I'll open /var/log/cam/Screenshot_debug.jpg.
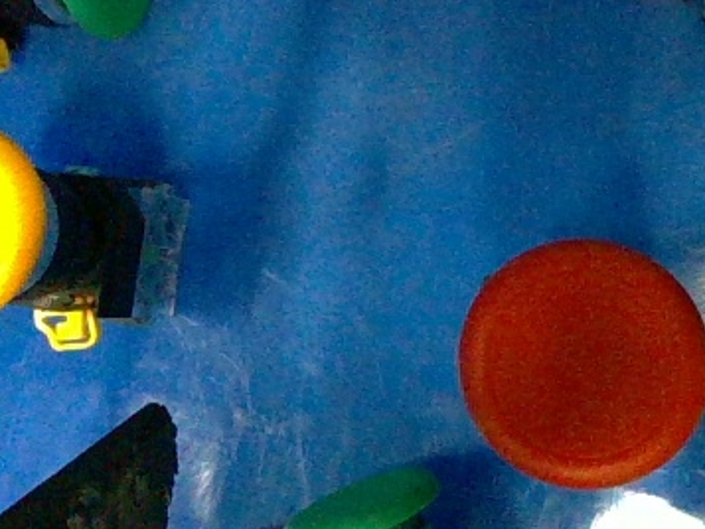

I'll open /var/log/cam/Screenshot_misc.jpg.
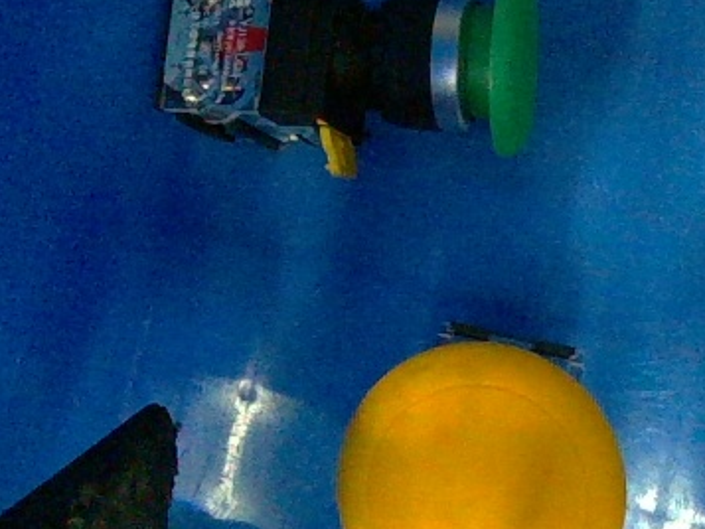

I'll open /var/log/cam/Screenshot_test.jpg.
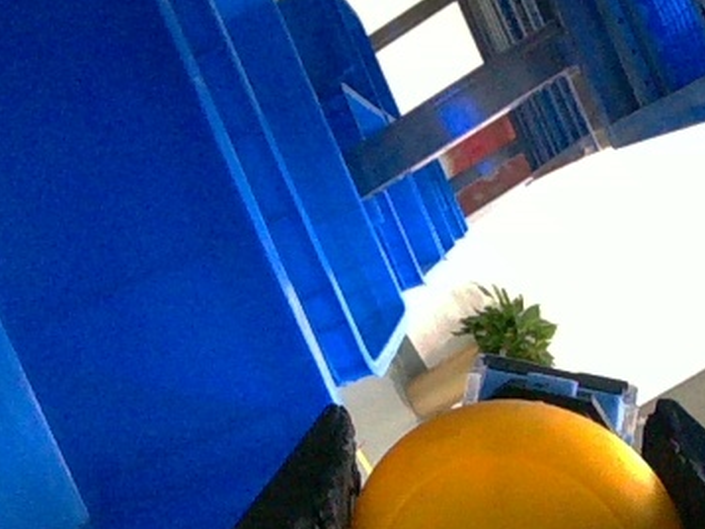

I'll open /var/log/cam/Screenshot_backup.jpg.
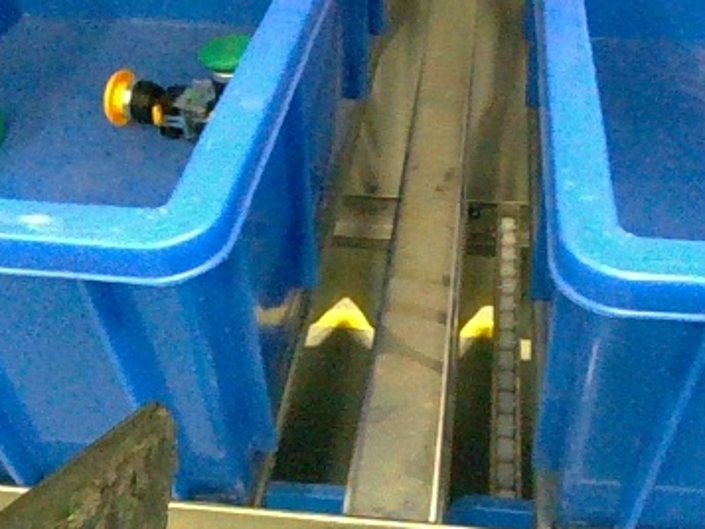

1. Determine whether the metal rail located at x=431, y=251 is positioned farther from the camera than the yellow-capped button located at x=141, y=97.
No
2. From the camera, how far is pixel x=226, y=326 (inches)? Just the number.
10.5
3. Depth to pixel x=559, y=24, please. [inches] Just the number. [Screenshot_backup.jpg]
12.3
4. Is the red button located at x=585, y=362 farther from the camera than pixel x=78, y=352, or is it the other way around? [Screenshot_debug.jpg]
pixel x=78, y=352
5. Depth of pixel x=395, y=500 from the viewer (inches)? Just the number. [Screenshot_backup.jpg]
12.1
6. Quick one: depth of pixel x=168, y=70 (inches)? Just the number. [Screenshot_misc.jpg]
6.3
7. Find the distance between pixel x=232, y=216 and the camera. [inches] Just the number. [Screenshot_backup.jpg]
9.2
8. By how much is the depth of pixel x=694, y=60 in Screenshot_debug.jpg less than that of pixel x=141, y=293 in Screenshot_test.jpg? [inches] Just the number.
9.0
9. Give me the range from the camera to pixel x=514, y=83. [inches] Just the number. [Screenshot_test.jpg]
35.5
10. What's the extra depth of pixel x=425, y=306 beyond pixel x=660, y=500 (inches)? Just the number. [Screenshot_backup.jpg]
3.5
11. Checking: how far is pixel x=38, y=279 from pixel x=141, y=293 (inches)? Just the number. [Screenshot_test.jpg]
2.2
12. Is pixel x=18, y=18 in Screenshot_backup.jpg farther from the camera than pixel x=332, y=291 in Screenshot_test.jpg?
Yes
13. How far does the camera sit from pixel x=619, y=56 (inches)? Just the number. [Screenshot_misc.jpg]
6.9
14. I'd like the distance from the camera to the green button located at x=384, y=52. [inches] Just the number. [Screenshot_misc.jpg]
5.9
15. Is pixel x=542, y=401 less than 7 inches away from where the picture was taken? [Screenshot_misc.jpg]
Yes
